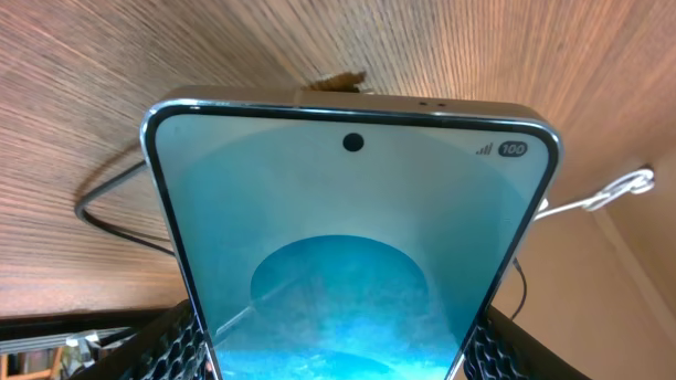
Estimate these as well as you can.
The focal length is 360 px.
[request] How far from the camera would you say the point at (479, 357) is?
Options: 384 mm | 796 mm | 89 mm | 185 mm
[reply] 89 mm
[request] depth from camera for the point at (548, 59)
Options: 903 mm | 194 mm | 419 mm
[reply] 194 mm
[request] Give me the range from the camera to the point at (492, 29).
Options: 574 mm | 300 mm | 157 mm | 82 mm
[reply] 157 mm
[request] How far back from the lens is the point at (225, 62)?
Options: 127 mm | 90 mm
[reply] 127 mm
[request] Say the depth of the point at (170, 173).
Options: 21 mm | 43 mm | 30 mm | 63 mm
[reply] 63 mm
[request] From this vantage point, how far off is the point at (668, 92)?
Options: 306 mm | 159 mm
[reply] 306 mm
